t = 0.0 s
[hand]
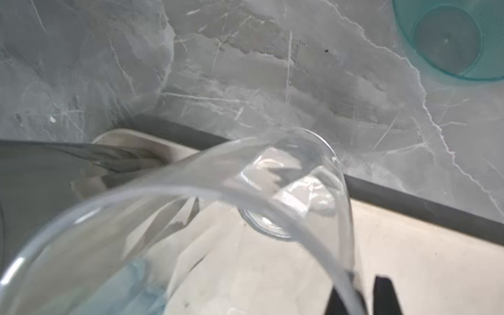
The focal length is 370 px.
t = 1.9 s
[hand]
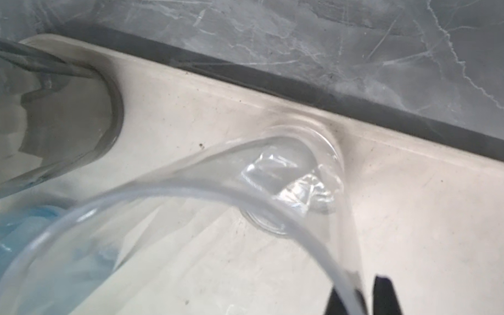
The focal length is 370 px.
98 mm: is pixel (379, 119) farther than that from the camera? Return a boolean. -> True
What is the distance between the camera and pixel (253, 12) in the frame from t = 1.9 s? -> 225 mm.
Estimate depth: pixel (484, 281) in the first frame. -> 239 mm.
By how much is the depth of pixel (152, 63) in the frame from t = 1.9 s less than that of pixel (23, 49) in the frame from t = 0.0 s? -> 127 mm.
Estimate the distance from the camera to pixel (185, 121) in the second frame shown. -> 245 mm.
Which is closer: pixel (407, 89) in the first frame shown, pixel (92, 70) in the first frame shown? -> Pixel (407, 89) in the first frame shown.
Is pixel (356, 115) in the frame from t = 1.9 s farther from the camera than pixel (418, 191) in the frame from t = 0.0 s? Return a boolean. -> False
